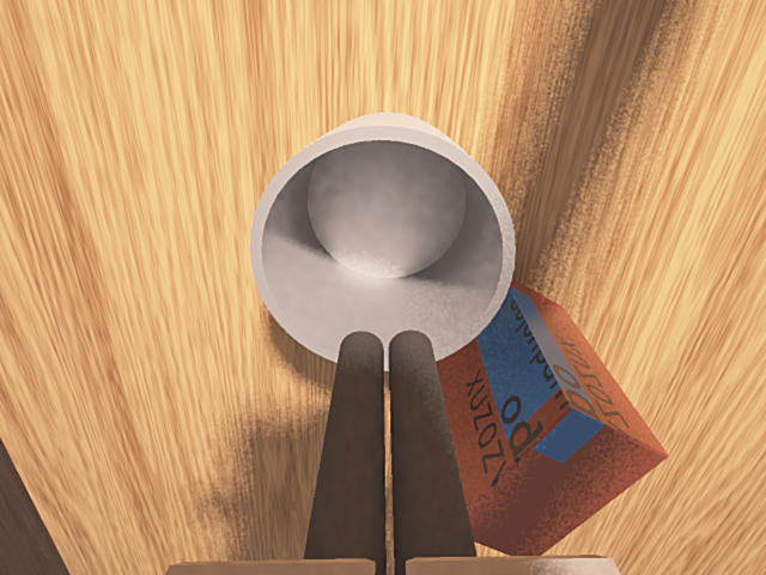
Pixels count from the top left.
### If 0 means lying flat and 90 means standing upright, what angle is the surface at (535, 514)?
0°.

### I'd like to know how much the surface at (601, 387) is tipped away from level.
90°.

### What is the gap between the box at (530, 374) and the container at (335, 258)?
0.024 meters.

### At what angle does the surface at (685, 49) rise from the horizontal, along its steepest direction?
0°.

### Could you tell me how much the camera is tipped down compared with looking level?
63°.

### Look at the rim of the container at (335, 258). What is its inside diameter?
0.074 meters.

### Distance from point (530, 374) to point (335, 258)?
0.101 meters.

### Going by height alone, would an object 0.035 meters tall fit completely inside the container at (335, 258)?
Yes.

